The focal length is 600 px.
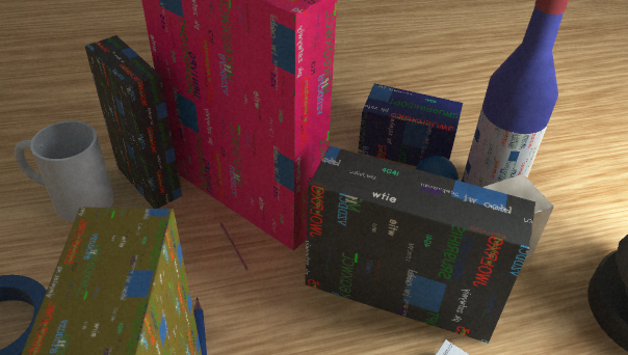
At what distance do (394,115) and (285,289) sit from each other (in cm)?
26.7

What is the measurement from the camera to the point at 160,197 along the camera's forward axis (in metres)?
0.744

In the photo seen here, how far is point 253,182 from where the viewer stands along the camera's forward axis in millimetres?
683

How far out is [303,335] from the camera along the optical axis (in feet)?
2.074

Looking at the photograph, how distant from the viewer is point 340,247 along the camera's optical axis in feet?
1.997

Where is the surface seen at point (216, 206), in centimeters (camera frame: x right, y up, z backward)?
(-12.0, -3.5, -75.9)

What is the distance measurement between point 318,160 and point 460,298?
20.6cm

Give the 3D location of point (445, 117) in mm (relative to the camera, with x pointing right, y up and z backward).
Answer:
(173, 79, -777)

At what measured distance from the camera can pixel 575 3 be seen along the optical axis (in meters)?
1.175

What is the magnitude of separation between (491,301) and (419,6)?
720 millimetres

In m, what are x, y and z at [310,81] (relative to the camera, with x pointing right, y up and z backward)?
(-0.003, 0.090, -0.559)

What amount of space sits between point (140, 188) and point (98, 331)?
18.04 inches

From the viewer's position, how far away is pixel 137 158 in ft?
2.320

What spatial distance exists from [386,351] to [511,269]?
16.3cm

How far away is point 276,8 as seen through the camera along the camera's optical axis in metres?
0.502

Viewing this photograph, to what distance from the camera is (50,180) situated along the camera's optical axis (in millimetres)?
688

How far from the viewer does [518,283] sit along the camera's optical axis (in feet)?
2.242
